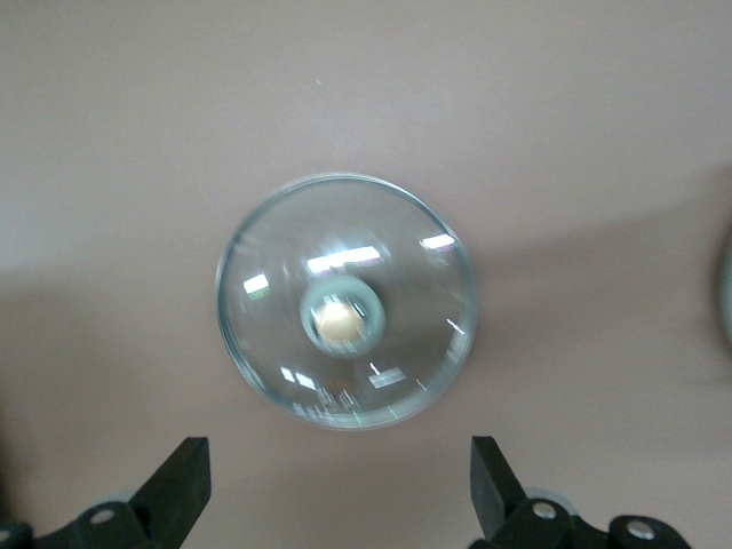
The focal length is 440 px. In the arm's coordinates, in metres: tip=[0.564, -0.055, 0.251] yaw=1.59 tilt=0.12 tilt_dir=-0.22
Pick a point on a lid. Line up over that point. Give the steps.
Lid: pixel (345, 300)
Where the gripper would land: (365, 294)
Offset right in the image ~ -0.017 m
Offset up in the image ~ -0.003 m
Image right, in the arm's axes = (cos(yaw), sin(yaw)) = (cos(1.59), sin(1.59)) = (-0.019, 1.000)
Image up, in the arm's axes = (-sin(yaw), cos(yaw)) = (-1.000, -0.019)
Move = offset right * image right + offset up * image up = -0.017 * (-0.019, 1.000) + (-0.003) * (-1.000, -0.019) = (0.003, -0.017) m
Goal = tip + move = (0.564, -0.055) + (0.003, -0.017) = (0.567, -0.072) m
Length of the move = sqrt(0.003**2 + (-0.017)**2) = 0.017 m
Lined up to begin with (within 0.02 m)? 0.017 < 0.02, so yes
